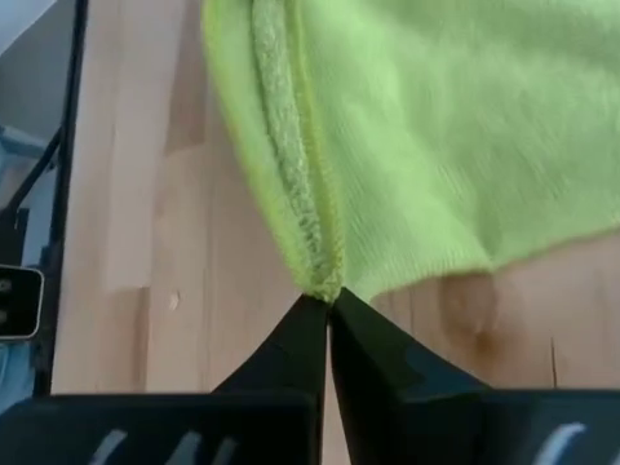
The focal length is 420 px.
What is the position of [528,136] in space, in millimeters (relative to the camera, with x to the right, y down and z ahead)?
(66, -29, 130)

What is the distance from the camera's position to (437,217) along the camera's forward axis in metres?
0.136

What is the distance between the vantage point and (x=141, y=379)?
205mm

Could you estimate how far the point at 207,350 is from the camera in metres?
0.184

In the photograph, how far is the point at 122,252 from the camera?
234 mm

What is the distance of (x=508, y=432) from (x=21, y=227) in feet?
1.041

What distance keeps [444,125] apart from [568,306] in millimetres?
66

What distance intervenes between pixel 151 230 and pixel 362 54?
5.50 inches

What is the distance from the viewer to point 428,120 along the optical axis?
5.72 inches

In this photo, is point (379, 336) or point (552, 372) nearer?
point (379, 336)

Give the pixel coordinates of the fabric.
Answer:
(318, 280)

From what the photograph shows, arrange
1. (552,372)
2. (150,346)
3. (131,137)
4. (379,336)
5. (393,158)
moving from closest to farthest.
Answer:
(379,336), (552,372), (393,158), (150,346), (131,137)

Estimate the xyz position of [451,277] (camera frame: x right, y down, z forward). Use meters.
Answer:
(0.044, 0.014, 0.134)

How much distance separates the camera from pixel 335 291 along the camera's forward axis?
0.340 ft

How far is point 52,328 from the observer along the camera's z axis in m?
0.258

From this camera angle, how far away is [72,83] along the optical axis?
310 mm

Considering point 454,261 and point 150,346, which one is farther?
point 150,346

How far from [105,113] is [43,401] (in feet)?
0.926
